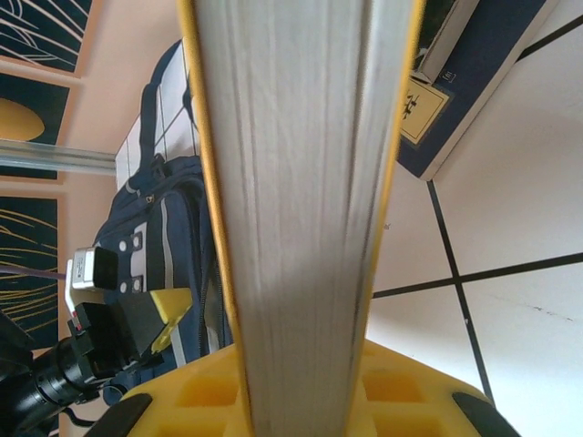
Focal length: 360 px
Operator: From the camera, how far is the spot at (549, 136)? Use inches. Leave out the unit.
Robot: 6.5
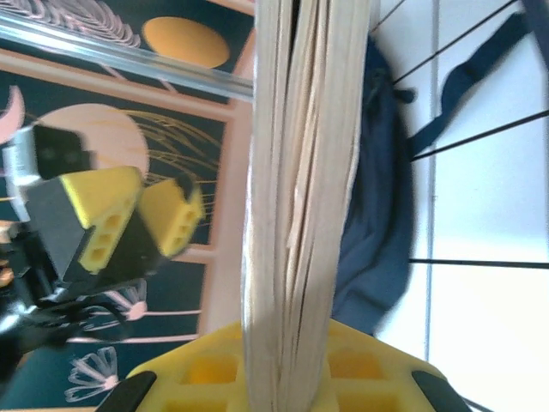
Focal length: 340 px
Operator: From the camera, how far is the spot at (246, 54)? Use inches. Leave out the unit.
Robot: 28.9
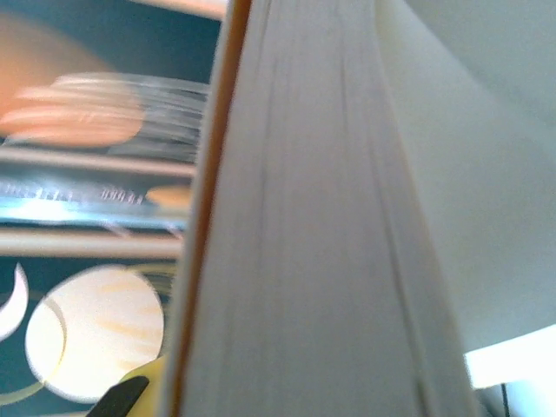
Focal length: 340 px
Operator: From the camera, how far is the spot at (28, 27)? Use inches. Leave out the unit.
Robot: 9.7
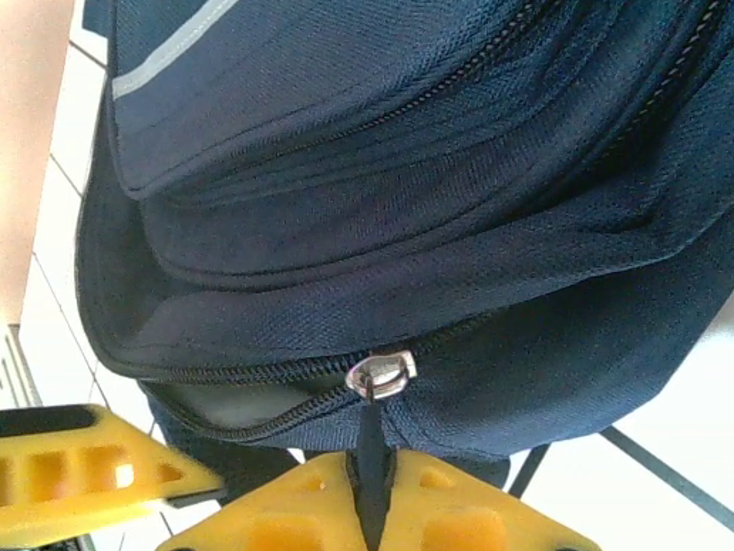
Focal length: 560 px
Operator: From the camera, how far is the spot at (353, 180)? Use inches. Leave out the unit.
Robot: 4.5
